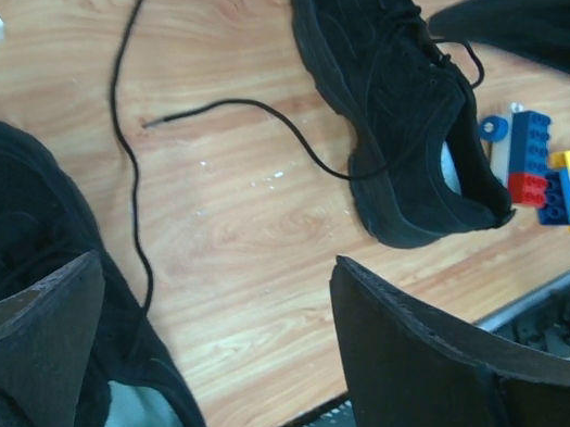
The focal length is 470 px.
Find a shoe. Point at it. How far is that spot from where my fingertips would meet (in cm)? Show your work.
Where the fingertips would meet: pixel (215, 263), depth ≈ 14.9 cm
Shoe: pixel (392, 85), depth ≈ 36.1 cm
Ahead = object depth - fingertip depth = 36.1 - 14.9 = 21.2 cm
Right of the fingertips ≈ 13.4 cm
Down from the fingertips ≈ -11.3 cm
Total distance = sqrt(ahead^2 + right^2 + down^2) = sqrt(21.2^2 + 13.4^2 + (-11.3)^2) = 27.5 cm
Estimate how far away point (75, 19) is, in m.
0.340
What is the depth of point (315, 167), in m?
0.422
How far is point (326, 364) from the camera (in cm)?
42.7
